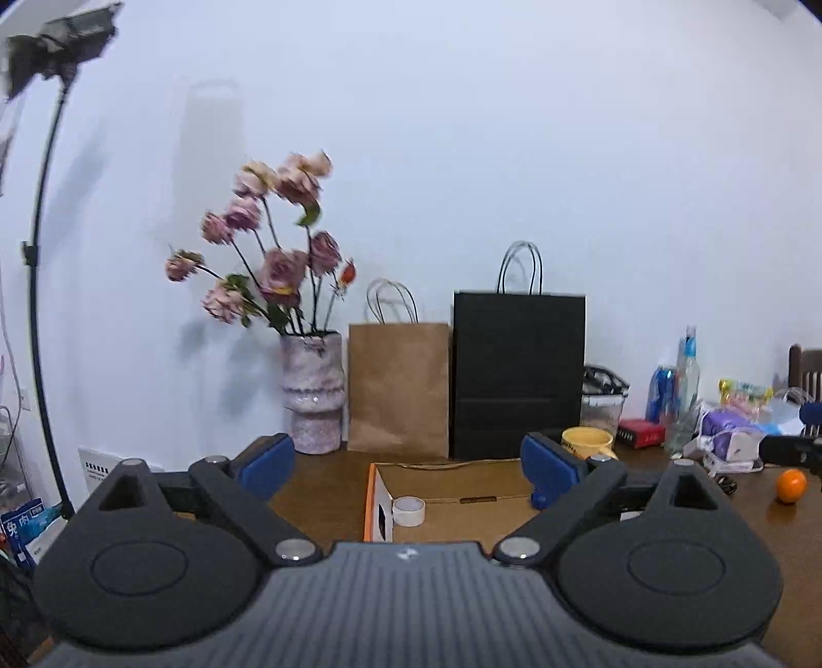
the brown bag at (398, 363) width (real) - 20.7 centimeters
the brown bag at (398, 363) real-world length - 35.2 centimeters
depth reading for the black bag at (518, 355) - 70.5 centimeters
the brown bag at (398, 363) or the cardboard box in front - The cardboard box
